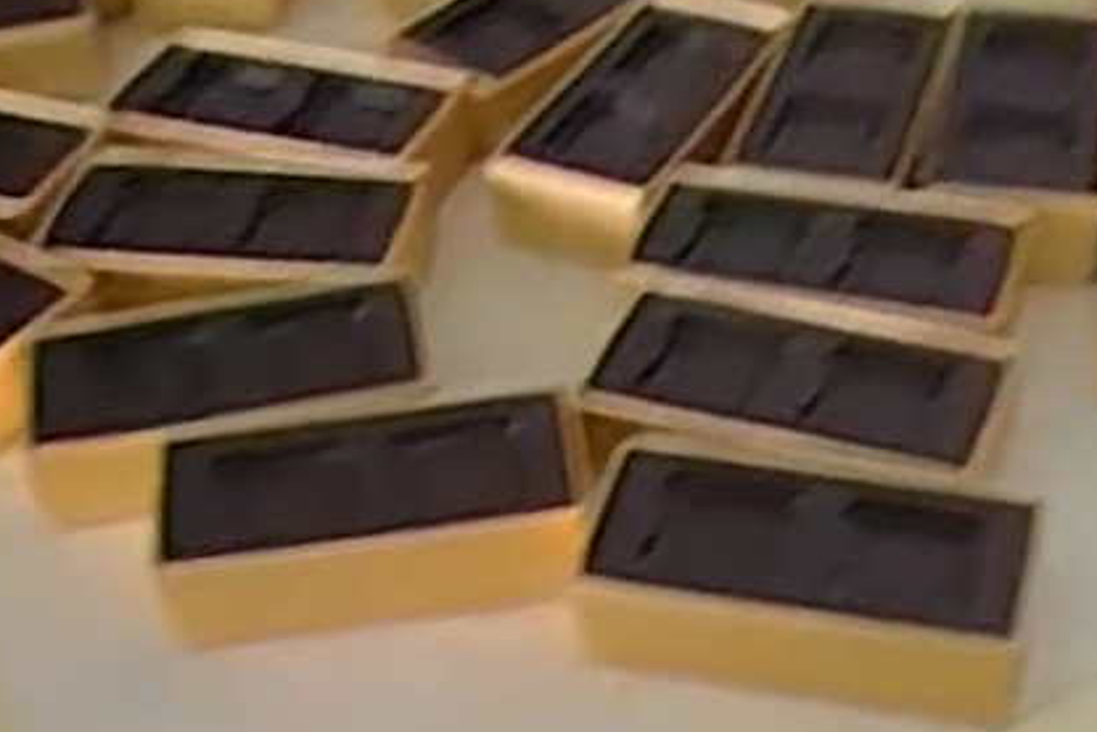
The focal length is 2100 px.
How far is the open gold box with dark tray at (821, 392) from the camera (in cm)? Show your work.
Edges: (602, 348), (1000, 414)
Real span ≈ 11.4 cm
Apparent span = √((1000 - 602)² + (414 - 348)²) = 403 px
Depth = focal length × real span / apparent span = 2100 × 11.4 / 403 = 59.4 cm
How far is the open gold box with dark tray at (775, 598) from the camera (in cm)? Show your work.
Edges: (584, 545), (1020, 618)
Real span ≈ 11.5 cm
Apparent span = √((1020 - 584)² + (618 - 545)²) = 442 px
Depth = focal length × real span / apparent span = 2100 × 11.5 / 442 = 54.6 cm
